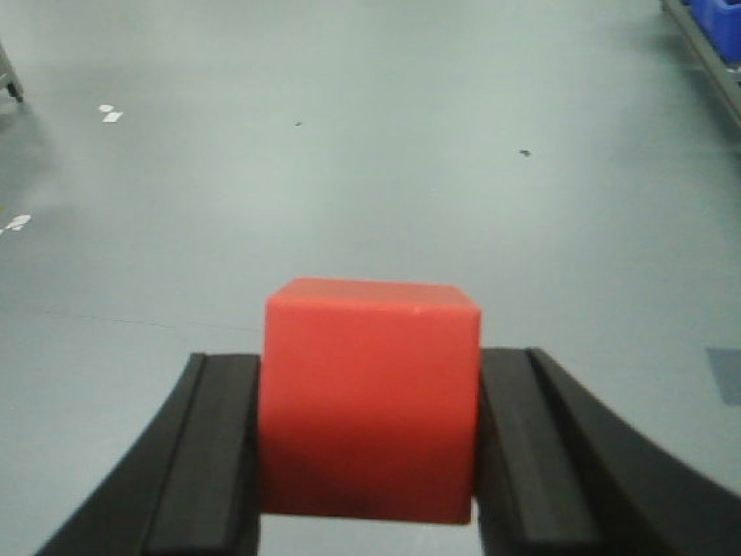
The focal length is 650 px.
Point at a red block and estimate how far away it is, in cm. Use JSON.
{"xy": [369, 373], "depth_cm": 10.1}
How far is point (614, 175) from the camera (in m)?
1.70
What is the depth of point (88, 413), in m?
1.31
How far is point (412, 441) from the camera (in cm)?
10.3
